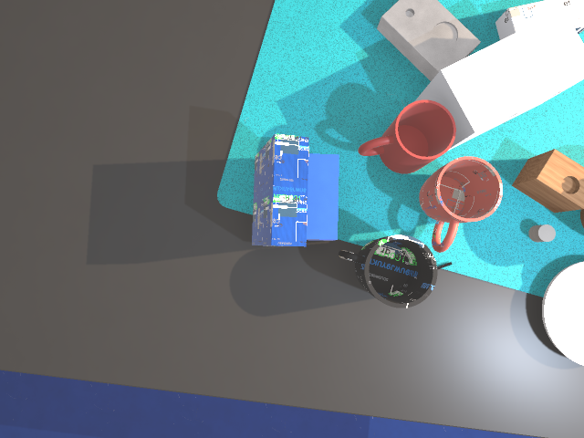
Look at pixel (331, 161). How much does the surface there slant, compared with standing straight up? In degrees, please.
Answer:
90
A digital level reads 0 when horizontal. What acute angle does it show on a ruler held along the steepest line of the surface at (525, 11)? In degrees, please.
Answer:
0
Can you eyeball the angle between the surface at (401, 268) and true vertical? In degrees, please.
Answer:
90
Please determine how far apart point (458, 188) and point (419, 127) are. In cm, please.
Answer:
9.7
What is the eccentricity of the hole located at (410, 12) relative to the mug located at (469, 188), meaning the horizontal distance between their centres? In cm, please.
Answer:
24.5
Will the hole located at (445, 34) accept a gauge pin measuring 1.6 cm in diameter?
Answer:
yes
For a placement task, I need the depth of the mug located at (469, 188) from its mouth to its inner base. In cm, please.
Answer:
7.7
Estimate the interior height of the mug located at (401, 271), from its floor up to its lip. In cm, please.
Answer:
7.8
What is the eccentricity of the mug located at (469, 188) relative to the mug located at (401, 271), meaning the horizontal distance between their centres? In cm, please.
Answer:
12.2
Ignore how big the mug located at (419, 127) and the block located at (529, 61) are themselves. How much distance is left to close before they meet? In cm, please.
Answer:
0.6
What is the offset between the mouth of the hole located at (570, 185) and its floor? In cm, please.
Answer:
0.7
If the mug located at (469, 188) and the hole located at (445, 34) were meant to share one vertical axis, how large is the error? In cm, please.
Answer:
21.2
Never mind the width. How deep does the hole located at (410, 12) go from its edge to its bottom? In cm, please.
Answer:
0.5
